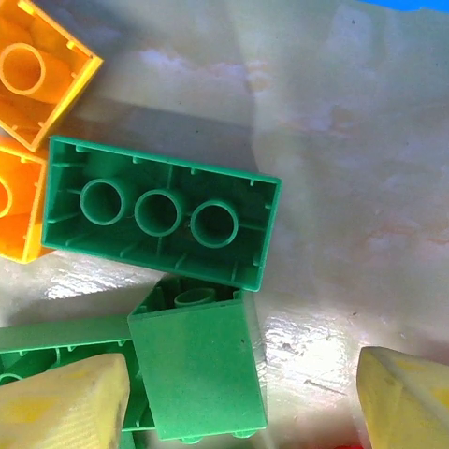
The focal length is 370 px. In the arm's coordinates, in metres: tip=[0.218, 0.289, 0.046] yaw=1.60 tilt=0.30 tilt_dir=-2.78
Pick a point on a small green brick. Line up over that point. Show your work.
Small green brick: pixel (200, 369)
Going straight down, the gripper lands at: (243, 359)
Error right in the image ~ -0.011 m
Error up in the image ~ -0.003 m
Image right, in the arm's axes = (cos(yaw), sin(yaw)) = (cos(1.60), sin(1.60)) = (-0.029, 1.000)
Image up, in the arm's axes = (-sin(yaw), cos(yaw)) = (-1.000, -0.029)
Move = error right * image right + error up * image up = -0.011 * (-0.029, 1.000) + (-0.003) * (-1.000, -0.029) = (0.003, -0.011) m
New position = tip + move = (0.218, 0.289) + (0.003, -0.011) = (0.221, 0.278) m
Distance to move = sqrt(0.003**2 + (-0.011)**2) = 0.011 m
Lined up before moving (within 0.02 m)? 0.011 < 0.02, so yes
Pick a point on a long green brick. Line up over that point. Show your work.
Long green brick: pixel (157, 213)
Going straight down, the gripper lands at: (243, 359)
Error right in the image ~ -0.026 m
Error up in the image ~ 0.038 m
Image right, in the arm's axes = (cos(yaw), sin(yaw)) = (cos(1.60), sin(1.60)) = (-0.029, 1.000)
Image up, in the arm's axes = (-sin(yaw), cos(yaw)) = (-1.000, -0.029)
Move = error right * image right + error up * image up = -0.026 * (-0.029, 1.000) + 0.038 * (-1.000, -0.029) = (-0.037, -0.027) m
New position = tip + move = (0.218, 0.289) + (-0.037, -0.027) = (0.181, 0.262) m
Distance to move = sqrt((-0.037)**2 + (-0.027)**2) = 0.046 m
Lined up before moving (within 0.02 m)? 0.046 >= 0.02, so no
